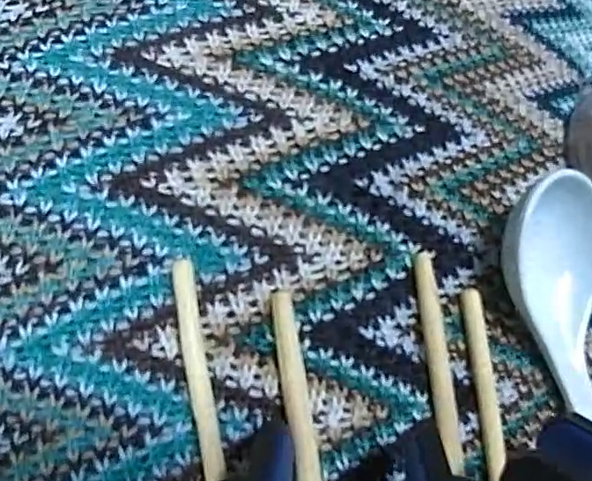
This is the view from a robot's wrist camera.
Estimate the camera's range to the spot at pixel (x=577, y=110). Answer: About 0.190 m from the camera.
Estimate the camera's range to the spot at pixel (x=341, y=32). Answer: About 0.169 m from the camera.
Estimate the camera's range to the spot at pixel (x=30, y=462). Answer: About 0.108 m from the camera.
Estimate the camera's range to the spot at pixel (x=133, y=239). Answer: About 0.131 m from the camera.
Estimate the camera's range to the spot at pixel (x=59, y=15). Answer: About 0.141 m from the camera.
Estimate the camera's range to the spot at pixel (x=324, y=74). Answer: About 0.162 m from the camera.
